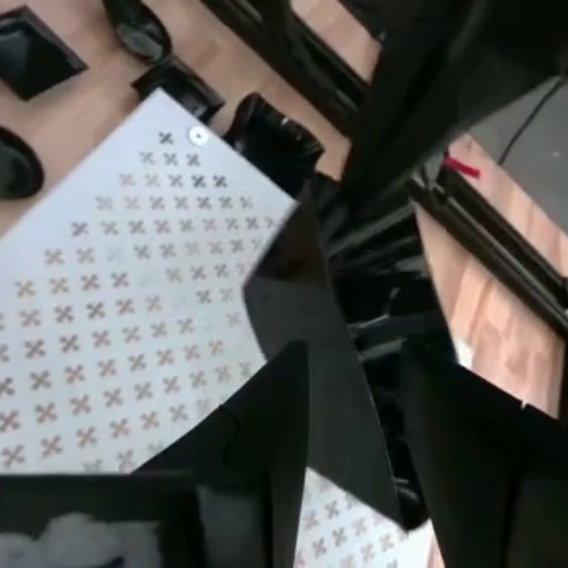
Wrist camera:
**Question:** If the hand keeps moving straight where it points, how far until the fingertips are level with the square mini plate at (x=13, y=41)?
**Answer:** about 31 centimetres

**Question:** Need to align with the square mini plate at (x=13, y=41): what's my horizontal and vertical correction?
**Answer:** left: 23 centimetres, then up: 9 centimetres

